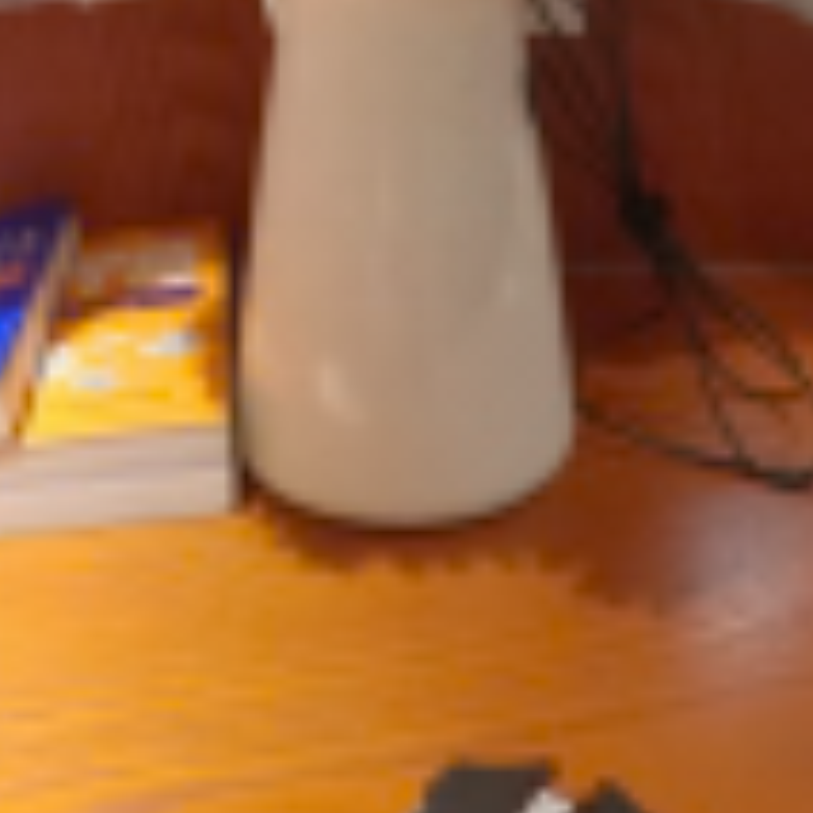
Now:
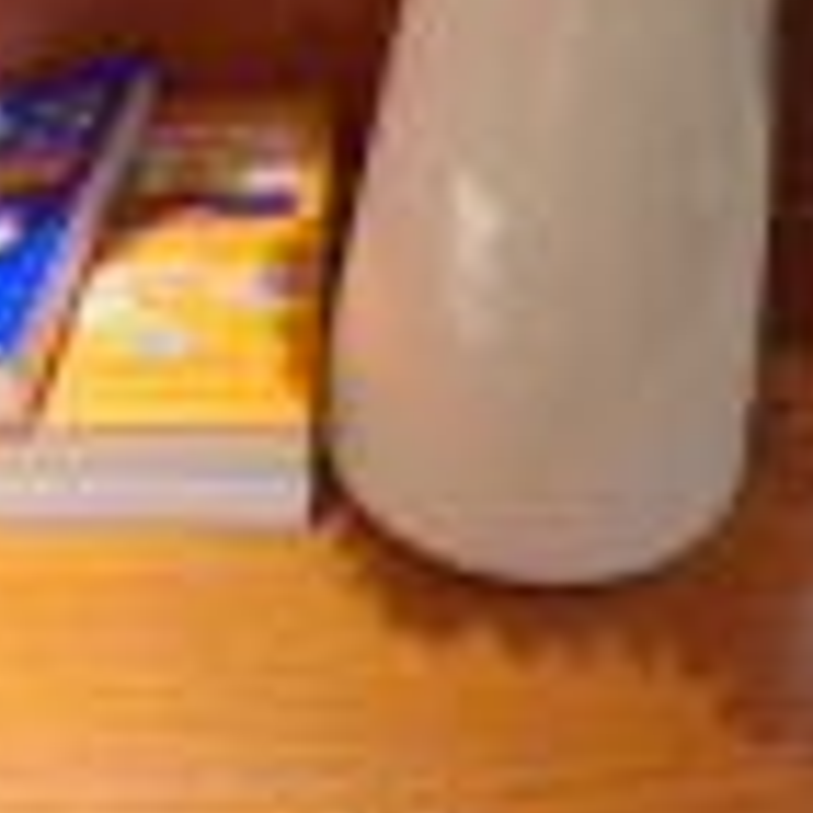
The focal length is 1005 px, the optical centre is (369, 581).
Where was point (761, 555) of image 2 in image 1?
[599, 492]
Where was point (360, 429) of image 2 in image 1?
[267, 431]
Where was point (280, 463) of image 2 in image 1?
[208, 457]
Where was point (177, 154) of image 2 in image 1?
[104, 270]
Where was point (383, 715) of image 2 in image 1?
[309, 622]
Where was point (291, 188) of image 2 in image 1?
[197, 283]
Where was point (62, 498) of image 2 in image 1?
[41, 509]
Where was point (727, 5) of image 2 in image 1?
[486, 64]
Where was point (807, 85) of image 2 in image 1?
[608, 159]
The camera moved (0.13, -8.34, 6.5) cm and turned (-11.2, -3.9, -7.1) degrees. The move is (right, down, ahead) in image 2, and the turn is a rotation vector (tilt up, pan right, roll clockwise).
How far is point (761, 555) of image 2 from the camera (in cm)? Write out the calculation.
Match in image 1: (599, 492)
Lens distortion: too large to triangulate
Depth: about 28.5 cm
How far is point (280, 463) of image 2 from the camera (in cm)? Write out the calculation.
Match in image 1: (208, 457)
Lens distortion: small
With the camera's turn undone = (208, 457) rotated by (11.2, 3.9, 7.1) degrees = (301, 236)
Parallax in y = 236 - 463 = -227 px
Pixels from centre = 236 - 581 = -345 px
Depth = (focal length * move down - pixels from centre * move ahead) / parallax = (1005 * (-8.34) - (-345) * 6.5) / (-227) = (-8381.7 - (-2242.5)) / (-227) = -6139.2 / (-227) = 27.0 cm
